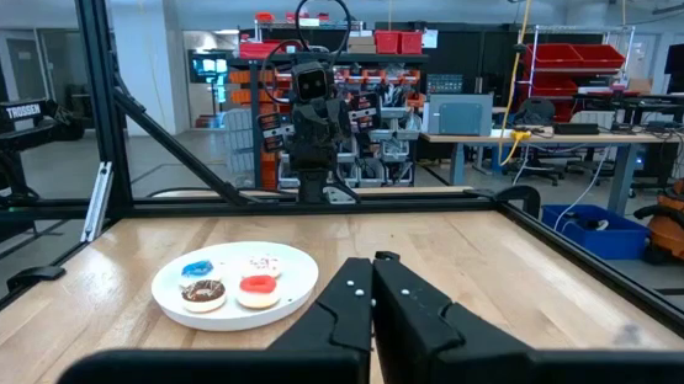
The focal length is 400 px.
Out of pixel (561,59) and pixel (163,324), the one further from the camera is pixel (561,59).
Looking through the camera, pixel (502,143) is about two hundred thirty-three centimetres away.
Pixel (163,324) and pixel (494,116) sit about two hundred eighty-two centimetres from each other.
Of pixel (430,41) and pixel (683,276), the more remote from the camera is pixel (430,41).
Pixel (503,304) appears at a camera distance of forty-six centimetres.
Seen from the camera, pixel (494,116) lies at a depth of two hundred eighty-four centimetres.
